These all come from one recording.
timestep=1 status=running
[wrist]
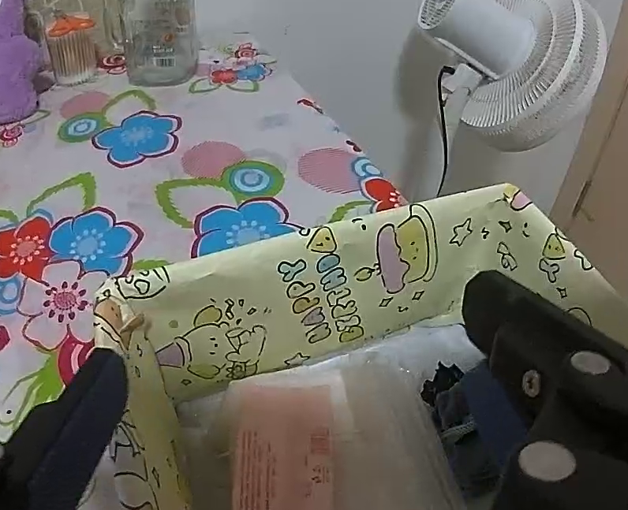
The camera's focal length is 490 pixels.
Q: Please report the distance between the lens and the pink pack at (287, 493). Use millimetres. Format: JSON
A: {"value_mm": 173}
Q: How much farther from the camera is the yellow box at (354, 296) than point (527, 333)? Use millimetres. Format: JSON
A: {"value_mm": 131}
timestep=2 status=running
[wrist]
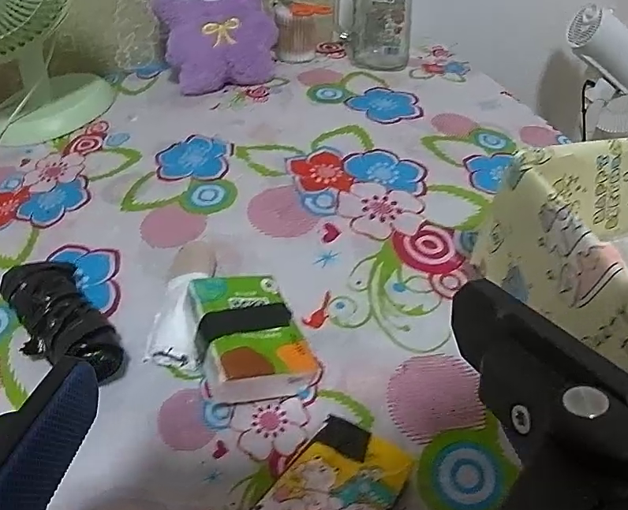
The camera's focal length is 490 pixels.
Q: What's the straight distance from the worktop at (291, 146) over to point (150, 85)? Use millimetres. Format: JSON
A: {"value_mm": 259}
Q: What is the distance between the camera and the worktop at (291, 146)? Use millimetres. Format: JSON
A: {"value_mm": 458}
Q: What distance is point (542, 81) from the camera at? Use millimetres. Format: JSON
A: {"value_mm": 858}
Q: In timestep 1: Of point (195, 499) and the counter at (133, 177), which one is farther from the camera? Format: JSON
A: {"value": "counter at (133, 177)"}
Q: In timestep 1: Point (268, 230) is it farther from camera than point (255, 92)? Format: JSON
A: {"value": false}
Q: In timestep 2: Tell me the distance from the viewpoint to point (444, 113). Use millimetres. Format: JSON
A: {"value_mm": 509}
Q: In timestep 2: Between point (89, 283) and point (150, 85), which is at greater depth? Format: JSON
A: {"value": "point (150, 85)"}
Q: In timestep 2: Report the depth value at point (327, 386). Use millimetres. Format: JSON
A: {"value_mm": 265}
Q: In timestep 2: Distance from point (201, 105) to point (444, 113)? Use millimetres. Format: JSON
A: {"value_mm": 276}
